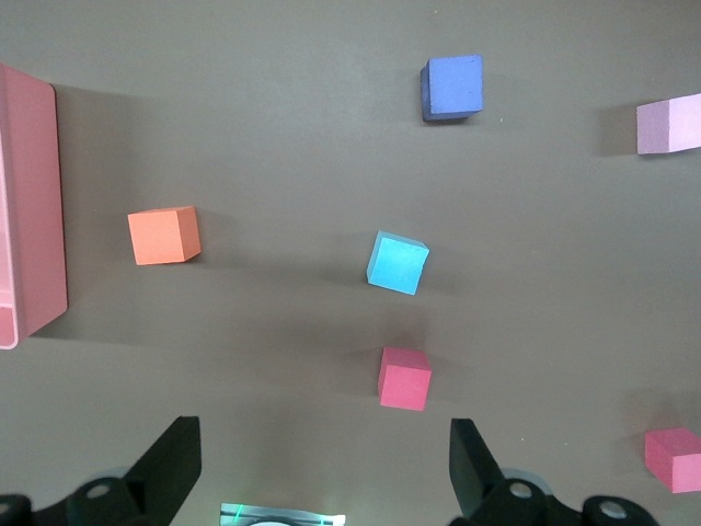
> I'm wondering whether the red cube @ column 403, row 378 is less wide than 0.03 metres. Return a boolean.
False
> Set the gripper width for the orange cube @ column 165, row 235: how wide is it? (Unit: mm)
About 81 millimetres
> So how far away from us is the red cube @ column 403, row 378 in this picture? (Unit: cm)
About 55 centimetres
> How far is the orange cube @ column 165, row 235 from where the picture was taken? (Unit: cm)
About 51 centimetres
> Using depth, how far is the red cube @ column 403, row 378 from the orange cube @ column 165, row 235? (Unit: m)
About 0.35 metres
